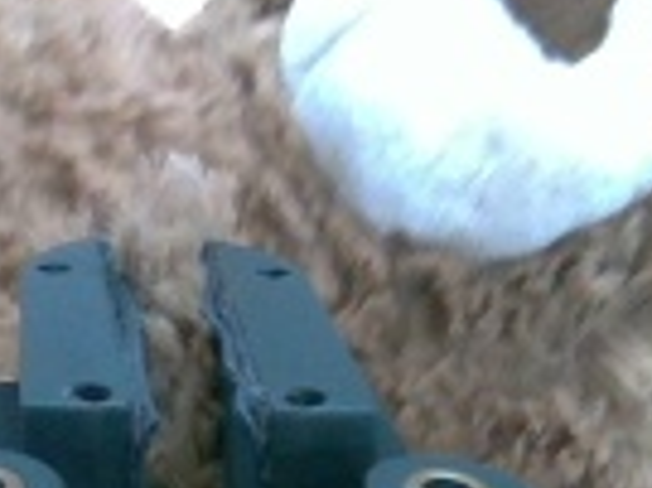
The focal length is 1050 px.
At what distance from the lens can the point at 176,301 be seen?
0.339ft

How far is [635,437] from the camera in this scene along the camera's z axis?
0.554 ft

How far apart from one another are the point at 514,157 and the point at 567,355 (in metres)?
0.03

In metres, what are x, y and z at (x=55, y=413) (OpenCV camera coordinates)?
(-0.021, 0.013, 0.079)

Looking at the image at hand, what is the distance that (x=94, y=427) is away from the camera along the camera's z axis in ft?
0.26

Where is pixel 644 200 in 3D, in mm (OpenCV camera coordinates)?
(46, -6, 171)

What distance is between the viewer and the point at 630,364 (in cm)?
16.9

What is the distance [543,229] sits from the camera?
6.32 inches

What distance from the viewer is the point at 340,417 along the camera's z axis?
0.08 m

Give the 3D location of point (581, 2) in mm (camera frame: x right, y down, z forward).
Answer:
(34, -33, 163)

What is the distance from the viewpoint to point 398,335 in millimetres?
153

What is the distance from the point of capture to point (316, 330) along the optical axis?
3.78 inches

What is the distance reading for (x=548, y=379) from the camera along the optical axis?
0.17m
